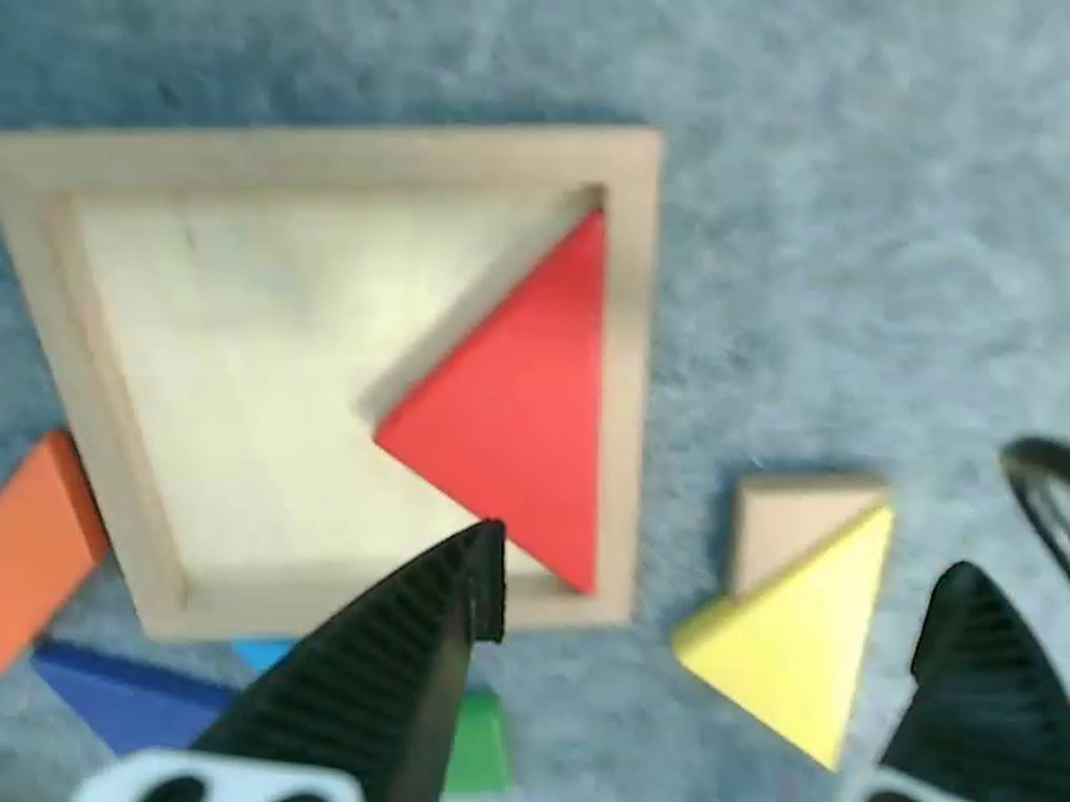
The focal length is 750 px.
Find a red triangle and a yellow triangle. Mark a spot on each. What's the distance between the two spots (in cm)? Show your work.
Red triangle: at (499, 426), depth ~ 16.2 cm
Yellow triangle: at (778, 650), depth ~ 19.4 cm
Difference across the image ~ 9.1 cm
Depth difference = 19.4 - 16.2 = 3.2 cm
Total distance = sqrt(difference across the image**2 + depth difference**2) = sqrt(9.1**2 + 3.2**2) = 9.6 cm
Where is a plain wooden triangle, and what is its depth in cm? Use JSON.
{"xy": [786, 517], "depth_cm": 17.6}
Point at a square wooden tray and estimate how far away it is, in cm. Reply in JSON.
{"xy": [243, 291], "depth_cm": 15.3}
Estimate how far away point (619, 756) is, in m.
0.23
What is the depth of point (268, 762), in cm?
7.6
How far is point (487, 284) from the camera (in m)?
0.15
